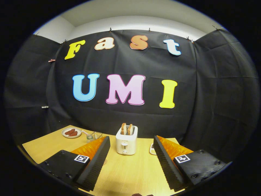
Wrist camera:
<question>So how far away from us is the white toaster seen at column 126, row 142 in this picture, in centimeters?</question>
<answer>About 44.2 cm.</answer>
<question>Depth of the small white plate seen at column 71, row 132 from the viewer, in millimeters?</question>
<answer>Roughly 637 mm.</answer>
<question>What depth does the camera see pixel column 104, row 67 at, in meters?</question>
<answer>It's 0.827 m away.</answer>
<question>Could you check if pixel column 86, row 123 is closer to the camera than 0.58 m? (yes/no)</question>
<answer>no</answer>
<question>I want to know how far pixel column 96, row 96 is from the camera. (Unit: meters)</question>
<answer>About 0.827 m from the camera.</answer>
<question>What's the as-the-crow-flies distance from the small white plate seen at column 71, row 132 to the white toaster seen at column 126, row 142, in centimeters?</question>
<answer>Just about 57.0 cm.</answer>
